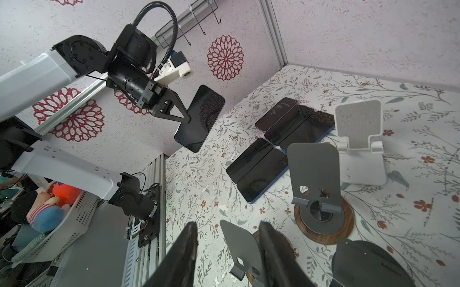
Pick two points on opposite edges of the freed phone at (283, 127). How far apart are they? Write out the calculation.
True size: about 15.3 cm
Opposite edges: (269, 141), (307, 106)
Size in the image = sqrt((307 - 269)^2 + (141 - 106)^2) = 52 px
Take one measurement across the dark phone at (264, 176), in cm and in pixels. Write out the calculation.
True size: about 6.5 cm
Opposite edges: (254, 166), (272, 183)
Size in the image = sqrt((272 - 254)^2 + (183 - 166)^2) = 25 px
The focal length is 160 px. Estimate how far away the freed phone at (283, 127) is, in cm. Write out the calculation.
Depth = focal length * true size / size in the image = 160 * 15.3 / 52 = 47.1 cm
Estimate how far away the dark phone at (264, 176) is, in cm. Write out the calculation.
Depth = focal length * true size / size in the image = 160 * 6.5 / 25 = 41.6 cm
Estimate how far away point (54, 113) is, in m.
0.59
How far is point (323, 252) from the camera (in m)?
0.26
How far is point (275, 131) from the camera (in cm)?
48.7
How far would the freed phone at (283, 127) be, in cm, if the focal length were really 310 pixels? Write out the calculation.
Depth = focal length * true size / size in the image = 310 * 15.3 / 52 = 91.2 cm
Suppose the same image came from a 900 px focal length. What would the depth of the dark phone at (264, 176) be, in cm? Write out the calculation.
Depth = focal length * true size / size in the image = 900 * 6.5 / 25 = 234.0 cm
